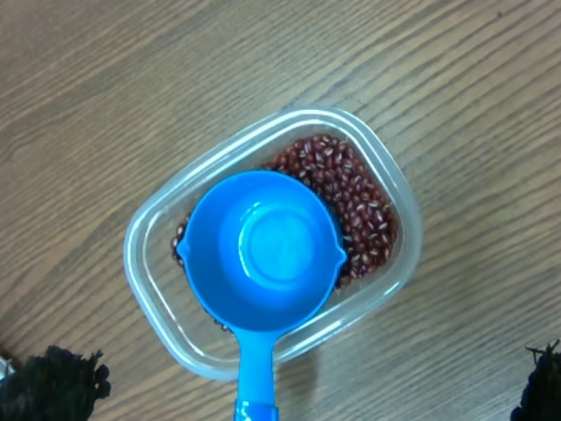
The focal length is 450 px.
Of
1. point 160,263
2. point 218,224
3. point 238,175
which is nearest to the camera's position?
point 238,175

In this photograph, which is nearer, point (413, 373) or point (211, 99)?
point (413, 373)

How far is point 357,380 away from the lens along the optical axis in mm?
309

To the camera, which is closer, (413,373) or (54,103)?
(413,373)

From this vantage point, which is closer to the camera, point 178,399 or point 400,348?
point 400,348

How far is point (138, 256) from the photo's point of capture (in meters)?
0.261

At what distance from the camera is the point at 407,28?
296 mm

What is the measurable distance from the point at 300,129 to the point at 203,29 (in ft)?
0.443

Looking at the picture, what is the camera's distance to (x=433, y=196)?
0.969 feet

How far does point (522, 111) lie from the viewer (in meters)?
0.282

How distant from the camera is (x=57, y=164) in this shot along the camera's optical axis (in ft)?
1.150

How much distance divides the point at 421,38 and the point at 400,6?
0.026 m

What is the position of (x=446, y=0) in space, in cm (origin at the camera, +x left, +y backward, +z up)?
(-11.0, -29.0, 13.9)

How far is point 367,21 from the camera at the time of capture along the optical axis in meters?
0.301

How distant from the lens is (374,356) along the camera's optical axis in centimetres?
30.6

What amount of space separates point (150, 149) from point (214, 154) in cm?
10.4

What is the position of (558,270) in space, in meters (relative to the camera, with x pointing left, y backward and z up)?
(-0.182, -0.280, -0.039)

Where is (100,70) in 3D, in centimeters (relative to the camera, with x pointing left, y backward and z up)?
(13.2, -34.1, 10.4)

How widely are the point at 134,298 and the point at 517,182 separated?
28.2 cm

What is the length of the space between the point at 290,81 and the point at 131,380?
0.813ft

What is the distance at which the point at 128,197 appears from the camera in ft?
1.114

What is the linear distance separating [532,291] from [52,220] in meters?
0.348

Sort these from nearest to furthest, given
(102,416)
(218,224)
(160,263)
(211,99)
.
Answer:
1. (218,224)
2. (160,263)
3. (211,99)
4. (102,416)
